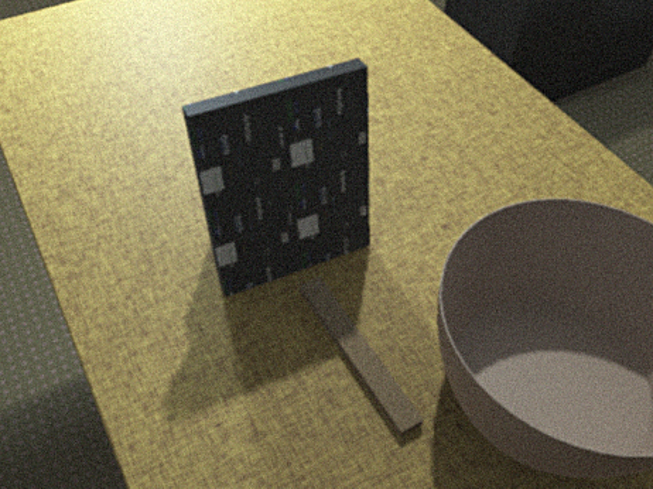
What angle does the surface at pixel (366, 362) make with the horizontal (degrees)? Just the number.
0
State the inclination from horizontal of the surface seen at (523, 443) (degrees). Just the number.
81
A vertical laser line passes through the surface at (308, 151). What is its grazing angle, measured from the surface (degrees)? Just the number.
10
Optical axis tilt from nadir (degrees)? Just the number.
39
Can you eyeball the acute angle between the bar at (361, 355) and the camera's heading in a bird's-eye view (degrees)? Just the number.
33
